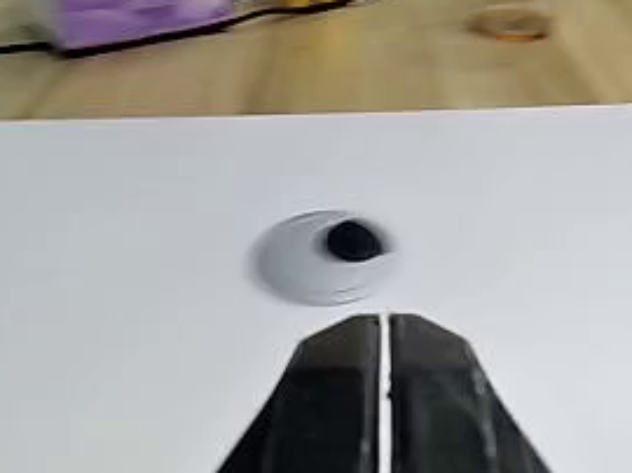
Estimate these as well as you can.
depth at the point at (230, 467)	7cm
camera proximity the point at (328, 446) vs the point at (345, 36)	the point at (328, 446)
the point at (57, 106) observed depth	43cm
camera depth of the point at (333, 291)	26cm
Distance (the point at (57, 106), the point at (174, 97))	7cm
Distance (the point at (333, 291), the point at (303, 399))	19cm
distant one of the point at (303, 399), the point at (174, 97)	the point at (174, 97)
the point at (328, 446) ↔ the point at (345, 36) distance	48cm
